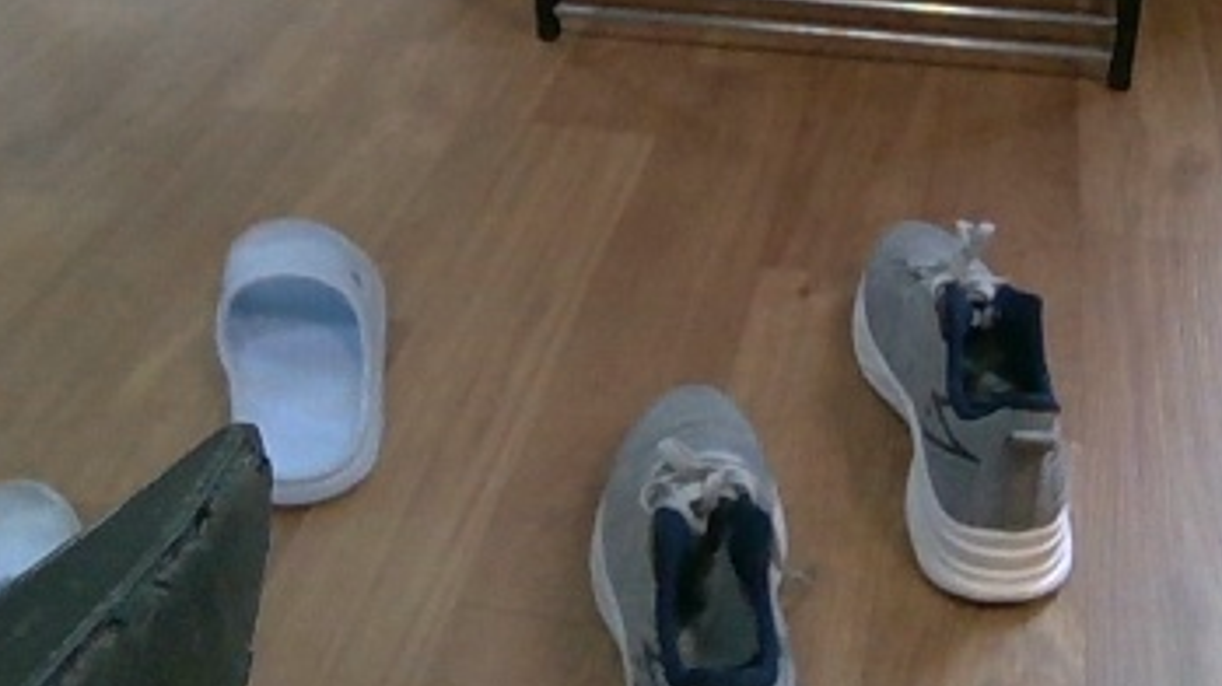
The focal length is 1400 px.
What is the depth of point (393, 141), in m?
1.106
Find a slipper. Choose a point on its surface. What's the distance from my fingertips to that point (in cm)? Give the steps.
Where the fingertips would meet: at (845, 477), depth ≈ 10.0 cm
Slipper: at (302, 295), depth ≈ 85.3 cm
Ahead = object depth - fingertip depth = 85.3 - 10.0 = 75.3 cm
Right of the fingertips ≈ -27.3 cm
Down from the fingertips ≈ 5.8 cm
Straight-line distance = sqrt(ahead^2 + right^2 + down^2) = sqrt(75.3^2 + (-27.3)^2 + 5.8^2) = 80.3 cm
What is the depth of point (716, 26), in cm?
120.9
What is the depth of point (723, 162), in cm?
107.5
